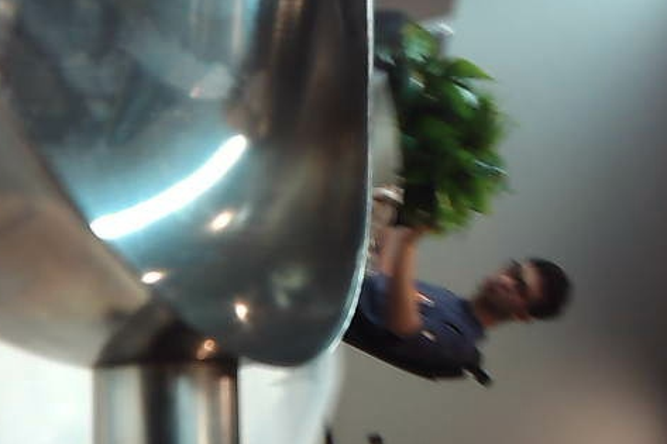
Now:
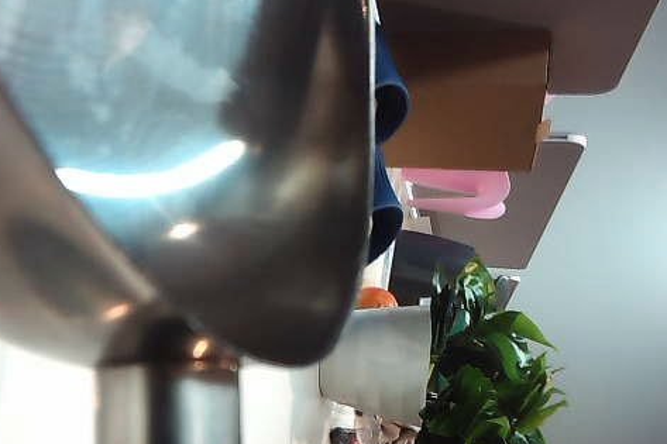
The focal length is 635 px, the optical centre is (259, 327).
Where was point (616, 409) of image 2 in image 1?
[566, 127]
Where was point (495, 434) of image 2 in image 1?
[460, 168]
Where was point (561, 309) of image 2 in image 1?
[497, 43]
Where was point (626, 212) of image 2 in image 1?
out of view
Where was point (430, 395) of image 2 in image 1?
[402, 154]
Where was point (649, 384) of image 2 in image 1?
[591, 93]
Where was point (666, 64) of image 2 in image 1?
out of view
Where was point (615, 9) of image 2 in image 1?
out of view
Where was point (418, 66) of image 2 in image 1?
out of view
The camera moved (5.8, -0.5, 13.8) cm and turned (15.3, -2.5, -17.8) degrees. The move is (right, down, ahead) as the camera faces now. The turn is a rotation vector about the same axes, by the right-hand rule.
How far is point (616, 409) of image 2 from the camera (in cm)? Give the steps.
Same point in image 1: (566, 127)
Lens distortion: small
Corrected for the turn = (566, 127) rotated by (-15.3, 2.5, 17.8) degrees = (612, 403)
Shift in y = 403 − 409 = -6 px, too small to triangulate
Depth by eye ≈ 311.4 cm
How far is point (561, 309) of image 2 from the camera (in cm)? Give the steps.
Same point in image 1: (497, 43)
Lens distortion: small
Corrected for the turn = (497, 43) rotated by (-15.3, 2.5, 17.8) degrees = (560, 307)
Shift in y = 307 − 309 = -2 px, too small to triangulate
Depth by eye ≈ 322.2 cm
